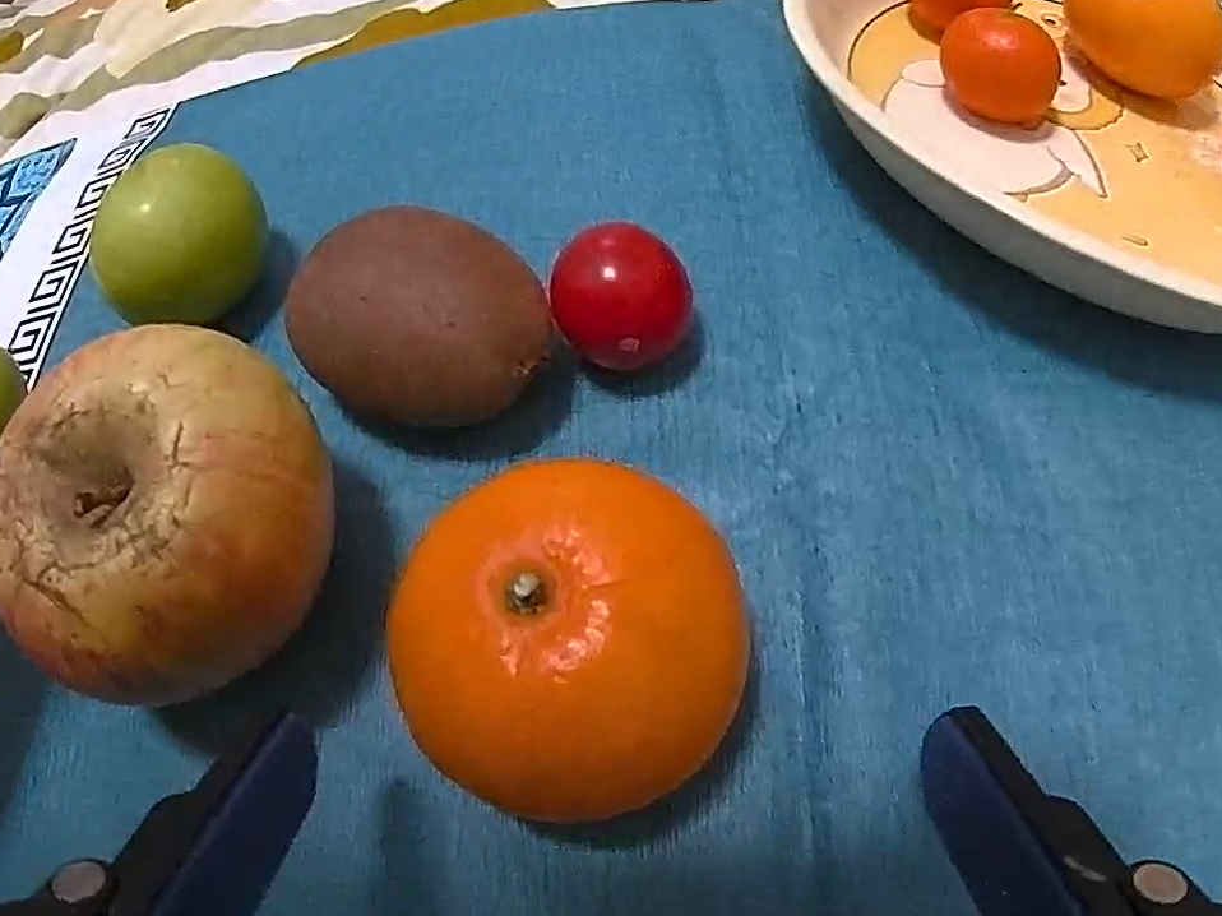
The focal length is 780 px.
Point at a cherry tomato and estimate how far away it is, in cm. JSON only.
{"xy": [620, 292], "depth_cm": 15.1}
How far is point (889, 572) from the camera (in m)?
0.143
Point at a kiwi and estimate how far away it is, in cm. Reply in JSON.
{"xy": [417, 313], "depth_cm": 14.6}
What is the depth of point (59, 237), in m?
0.241
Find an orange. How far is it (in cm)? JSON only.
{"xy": [569, 639], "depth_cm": 10.2}
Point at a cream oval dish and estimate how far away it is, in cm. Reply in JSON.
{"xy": [1097, 267], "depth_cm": 13.1}
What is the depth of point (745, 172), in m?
0.197
